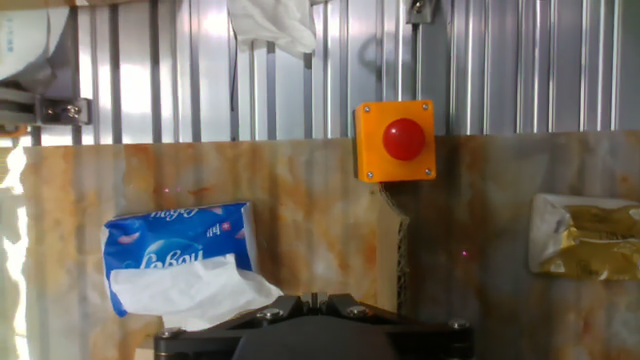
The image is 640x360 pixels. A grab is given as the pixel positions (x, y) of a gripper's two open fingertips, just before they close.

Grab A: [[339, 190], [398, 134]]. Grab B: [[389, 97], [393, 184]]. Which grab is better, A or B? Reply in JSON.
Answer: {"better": "B", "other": "blocked"}

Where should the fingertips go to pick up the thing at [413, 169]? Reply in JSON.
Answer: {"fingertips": [[384, 99], [405, 183]]}

